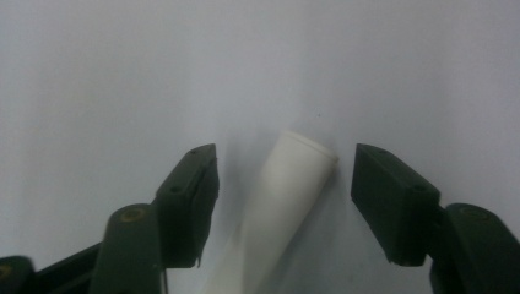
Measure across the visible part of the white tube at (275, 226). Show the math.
Real size ≈ 2.2 cm
Endpoints: (245, 209), (293, 236)
Size in the image = √((293 − 245)² + (236 − 209)²) = 55 px
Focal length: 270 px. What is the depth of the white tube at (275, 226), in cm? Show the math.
Depth = focal length × real size / size in the image = 270 × 2.2 / 55 = 10.8 cm
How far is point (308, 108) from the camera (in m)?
0.124
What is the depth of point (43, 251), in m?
0.129
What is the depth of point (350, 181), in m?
0.121
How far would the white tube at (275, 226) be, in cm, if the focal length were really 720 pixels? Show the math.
Depth = focal length × real size / size in the image = 720 × 2.2 / 55 = 28.8 cm
